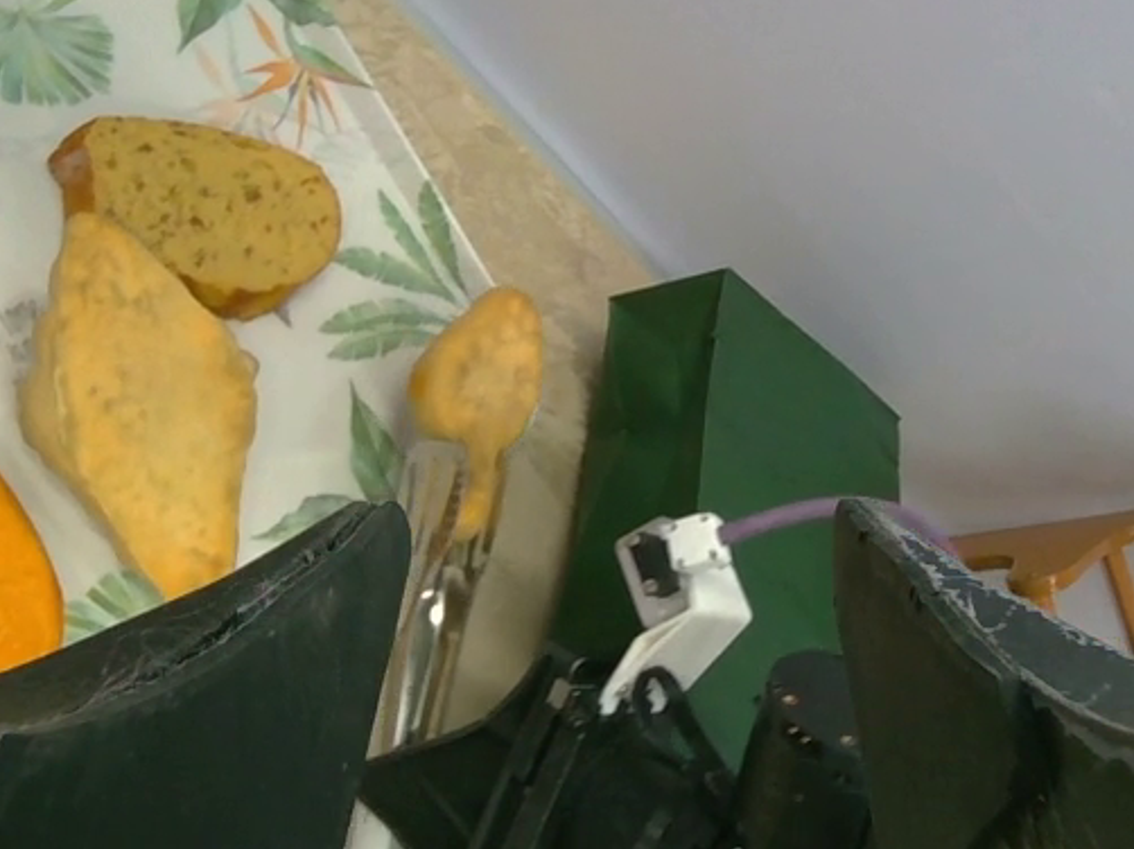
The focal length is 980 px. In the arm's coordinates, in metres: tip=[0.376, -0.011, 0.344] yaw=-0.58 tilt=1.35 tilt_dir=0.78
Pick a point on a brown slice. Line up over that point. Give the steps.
Brown slice: at (229, 202)
Where the gripper would land: (45, 671)
Error right in the image ≈ 0.020 m
Error up in the image ≈ 0.202 m
Image right, in the arm's axes = (cos(yaw), sin(yaw)) = (cos(-0.58), sin(-0.58)) = (0.836, -0.548)
Image up, in the arm's axes = (-sin(yaw), cos(yaw)) = (0.548, 0.836)
Move = error right * image right + error up * image up = 0.020 * (0.836, -0.548) + 0.202 * (0.548, 0.836) = (0.127, 0.158) m
New position = tip + move = (0.376, -0.011) + (0.127, 0.158) = (0.503, 0.147) m
Distance to move = sqrt(0.127^2 + 0.158^2) = 0.203 m
Lined up before the move (within 0.02 m)? 0.203 >= 0.02, so no
